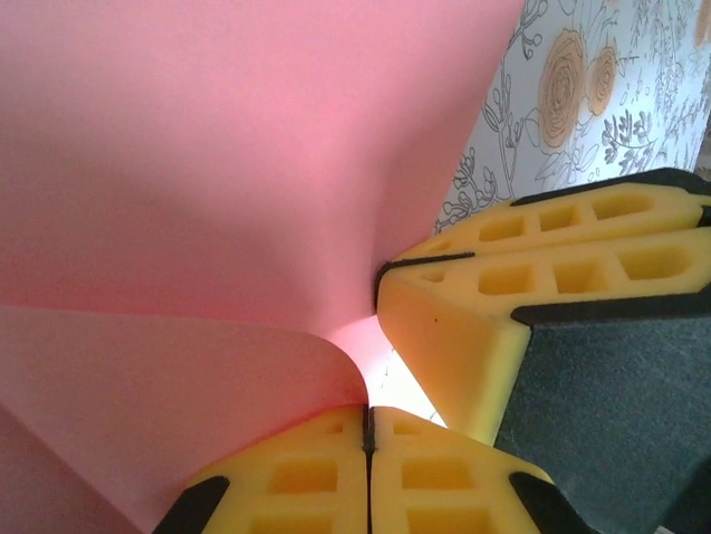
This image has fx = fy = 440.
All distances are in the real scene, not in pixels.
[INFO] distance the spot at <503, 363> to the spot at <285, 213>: 4.5 centimetres
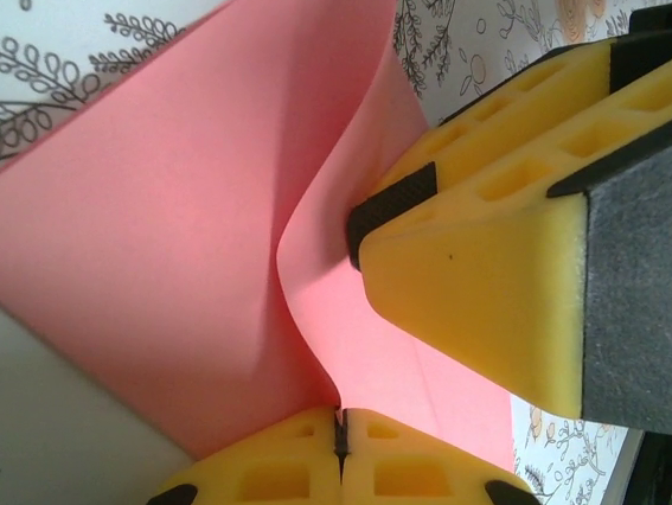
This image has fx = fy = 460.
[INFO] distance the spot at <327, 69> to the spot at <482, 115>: 3.7 centimetres
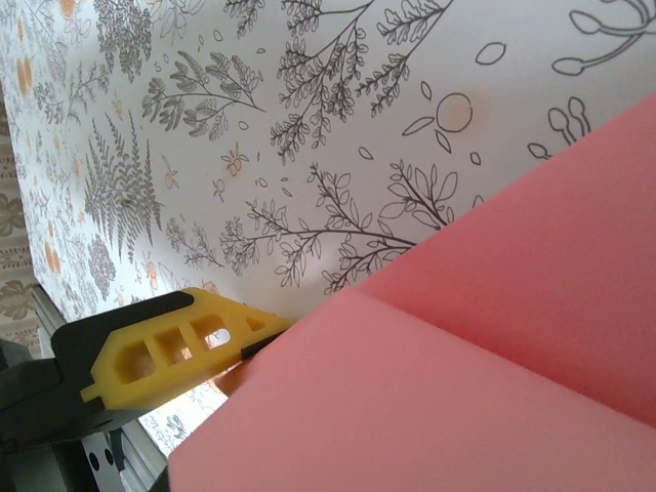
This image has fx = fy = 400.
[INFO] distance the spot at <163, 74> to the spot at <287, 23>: 9.5 centimetres
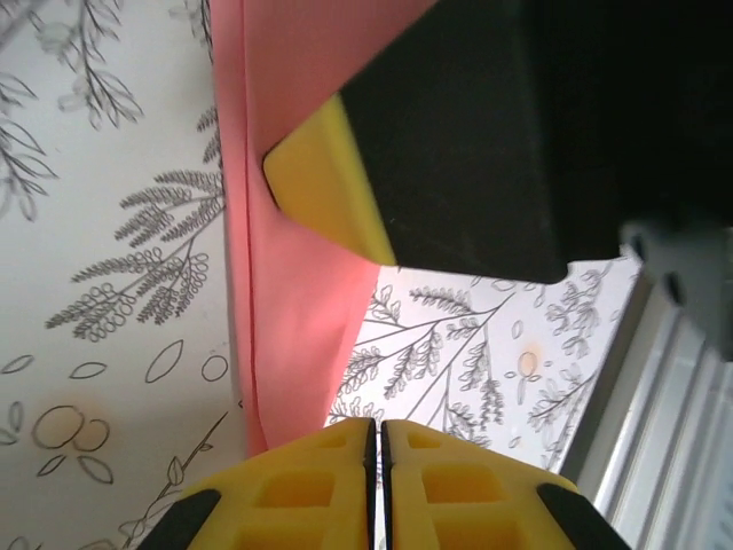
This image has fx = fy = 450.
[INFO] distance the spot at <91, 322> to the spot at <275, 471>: 5.5 centimetres
